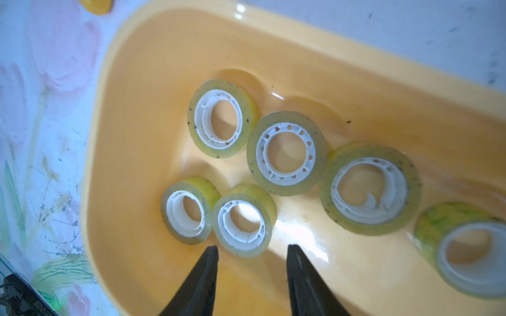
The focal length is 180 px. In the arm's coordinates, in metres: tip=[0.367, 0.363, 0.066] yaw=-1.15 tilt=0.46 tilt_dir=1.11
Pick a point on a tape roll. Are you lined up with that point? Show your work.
Tape roll: at (217, 90)
Where the gripper would land: (262, 231)
Error right in the picture ≈ -0.031 m
Error up in the picture ≈ 0.086 m
Picture right, in the arm's axes = (cos(yaw), sin(yaw)) = (cos(-1.15), sin(-1.15)) = (0.408, -0.913)
Picture up, in the arm's axes = (-sin(yaw), cos(yaw)) = (0.913, 0.408)
Move = error right · picture right + error up · picture up = -0.031 · (0.408, -0.913) + 0.086 · (0.913, 0.408) = (0.066, 0.063) m
Goal = tip + move = (0.367, 0.363) + (0.066, 0.063) = (0.433, 0.426) m
Distance to move = √(0.066² + 0.063²) = 0.091 m
Lined up (within 0.02 m)? 0.091 ≥ 0.02, so no
